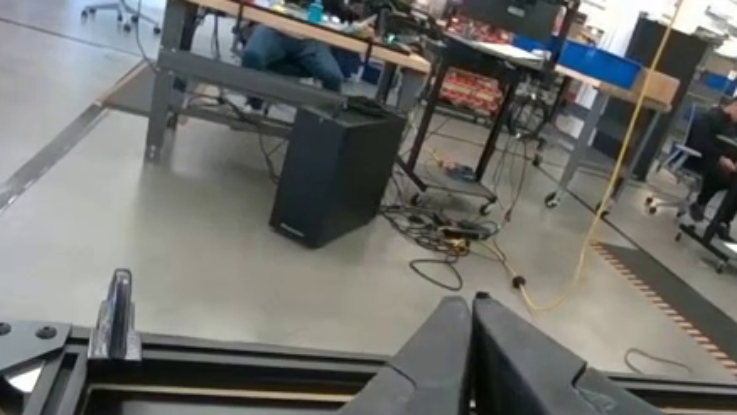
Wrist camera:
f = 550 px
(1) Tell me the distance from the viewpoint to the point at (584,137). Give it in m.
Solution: Around 4.03 m
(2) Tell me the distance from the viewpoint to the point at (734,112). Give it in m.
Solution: Around 4.25 m
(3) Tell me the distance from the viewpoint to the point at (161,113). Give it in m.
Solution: Around 2.73 m
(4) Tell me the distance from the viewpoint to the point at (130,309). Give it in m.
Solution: Around 0.33 m
